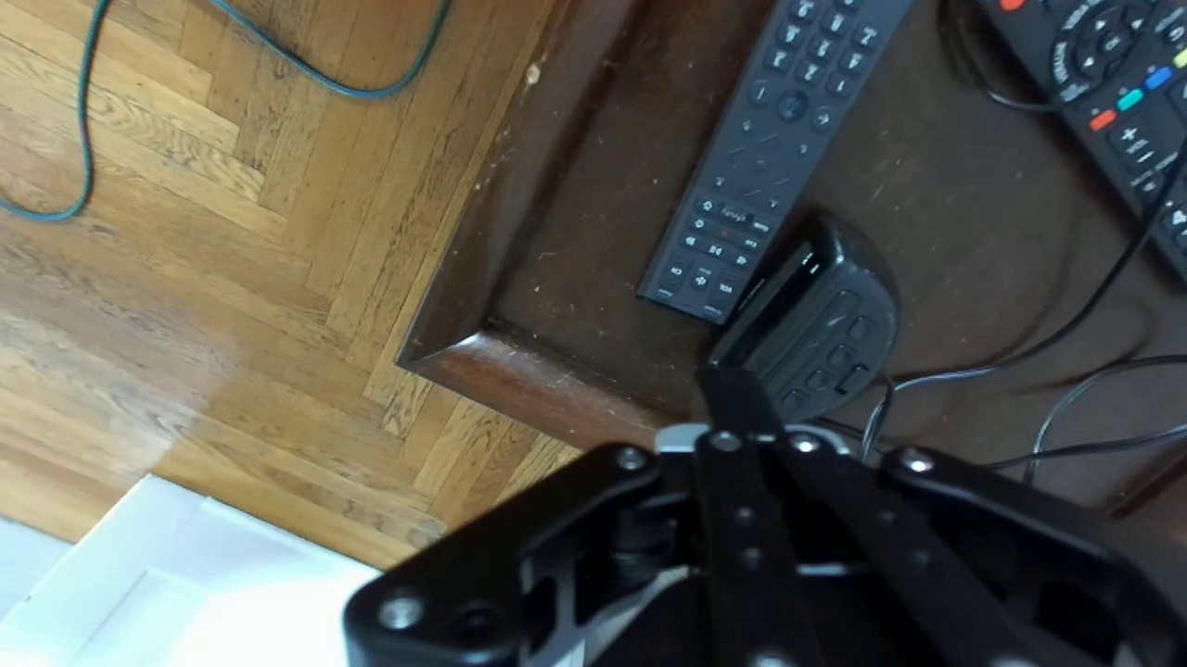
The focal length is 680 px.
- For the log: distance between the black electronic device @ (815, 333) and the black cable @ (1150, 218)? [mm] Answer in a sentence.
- The direct distance between the black electronic device @ (815, 333) and the black cable @ (1150, 218) works out to 138 mm.
